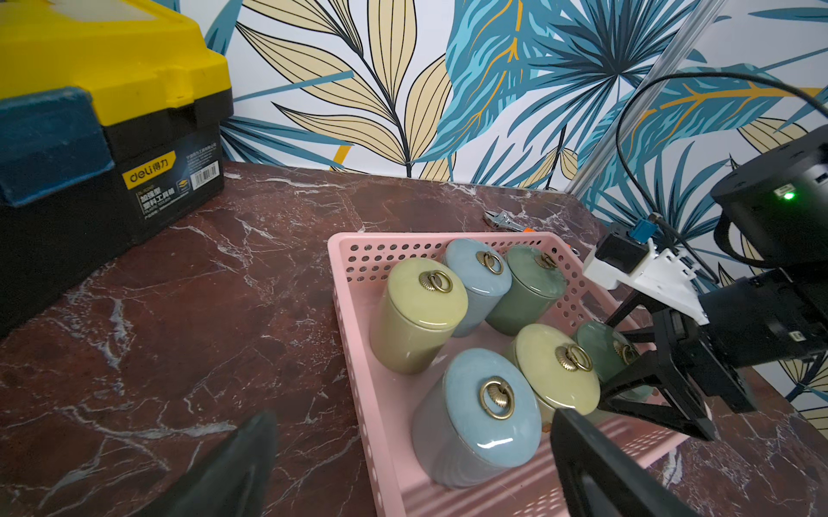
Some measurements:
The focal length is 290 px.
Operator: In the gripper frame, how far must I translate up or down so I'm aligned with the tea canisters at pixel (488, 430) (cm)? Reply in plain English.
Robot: Shift 9.7 cm down to line up.
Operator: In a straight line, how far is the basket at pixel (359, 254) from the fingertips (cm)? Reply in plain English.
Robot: 23.1 cm, roughly.
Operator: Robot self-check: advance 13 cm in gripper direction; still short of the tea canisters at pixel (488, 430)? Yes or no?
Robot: No
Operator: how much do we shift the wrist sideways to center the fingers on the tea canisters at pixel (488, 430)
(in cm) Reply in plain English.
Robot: My estimate is 5.1 cm to the right.
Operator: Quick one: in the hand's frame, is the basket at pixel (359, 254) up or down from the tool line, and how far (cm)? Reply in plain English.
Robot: Move the gripper 5.0 cm down.
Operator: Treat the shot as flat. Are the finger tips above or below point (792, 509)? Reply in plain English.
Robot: The finger tips appear above point (792, 509) in the shot.
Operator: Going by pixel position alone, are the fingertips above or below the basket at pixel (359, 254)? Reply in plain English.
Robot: In the picture, the fingertips are below the basket at pixel (359, 254).
